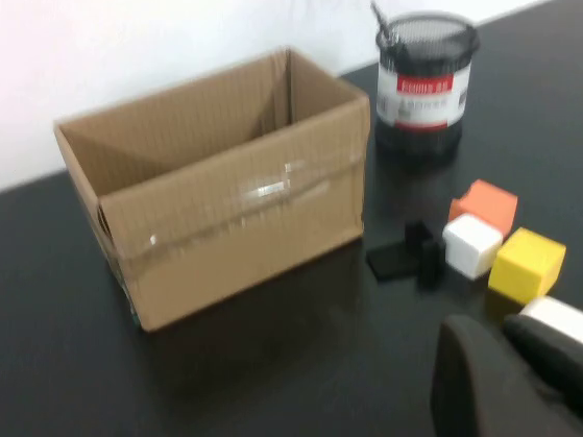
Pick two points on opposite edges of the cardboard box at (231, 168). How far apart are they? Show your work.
Real span: about 16.1 cm
Edge pixels: (195, 80), (276, 273)
Span in pixels = sqrt((276 - 195)^2 + (273 - 80)^2) = 209 px
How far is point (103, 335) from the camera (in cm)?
47.2
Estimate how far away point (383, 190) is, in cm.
55.5
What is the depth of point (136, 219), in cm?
39.5
